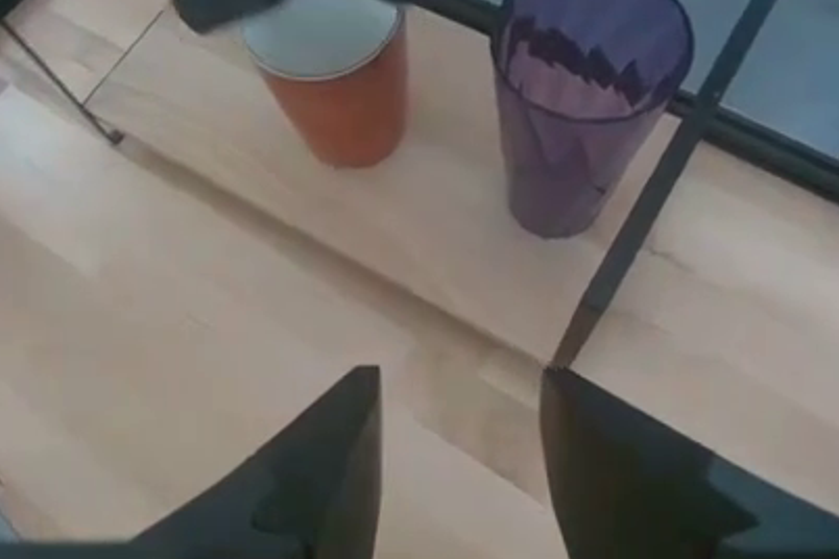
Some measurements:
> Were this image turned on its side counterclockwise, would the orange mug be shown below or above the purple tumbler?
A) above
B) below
B) below
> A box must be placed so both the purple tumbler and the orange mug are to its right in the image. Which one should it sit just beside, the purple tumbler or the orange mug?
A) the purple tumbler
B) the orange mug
B) the orange mug
